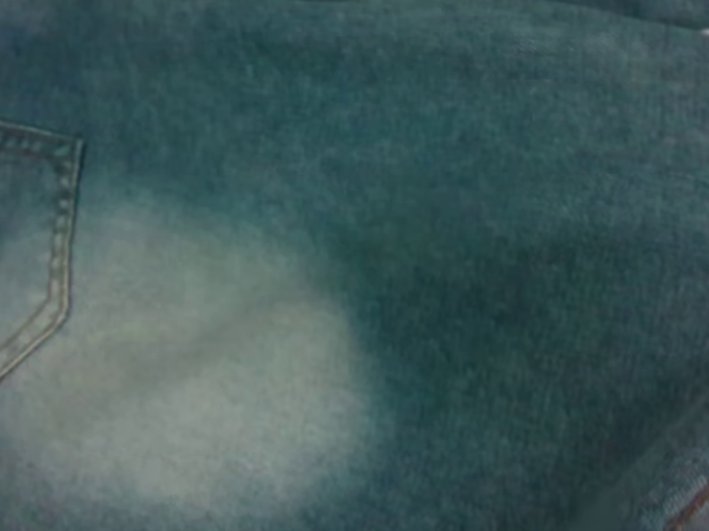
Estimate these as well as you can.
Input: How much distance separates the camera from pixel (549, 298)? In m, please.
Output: Looks like 0.24 m.
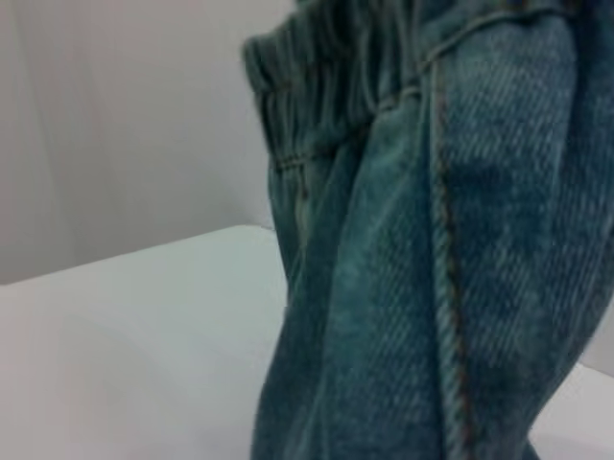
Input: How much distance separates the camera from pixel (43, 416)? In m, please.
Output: Looks like 0.38 m.
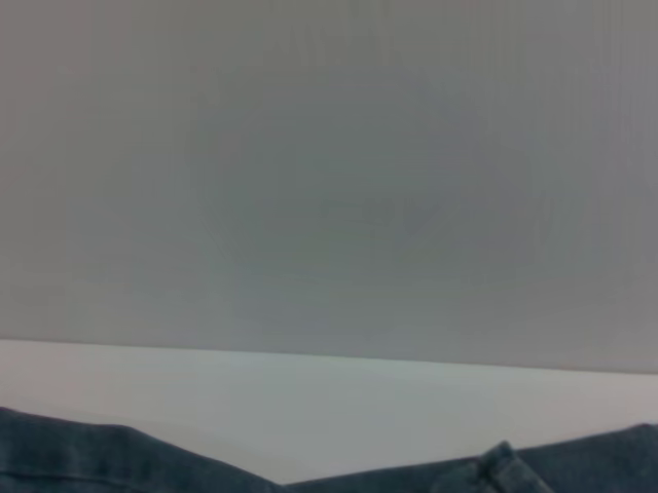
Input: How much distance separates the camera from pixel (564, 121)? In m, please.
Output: Looks like 0.25 m.
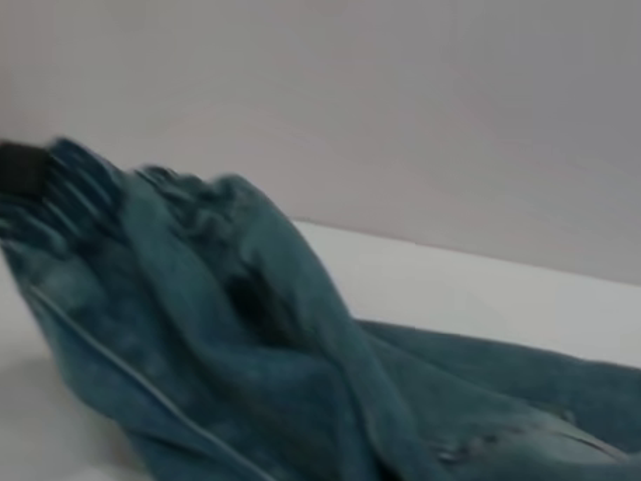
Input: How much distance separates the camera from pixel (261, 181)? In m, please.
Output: Looks like 0.58 m.
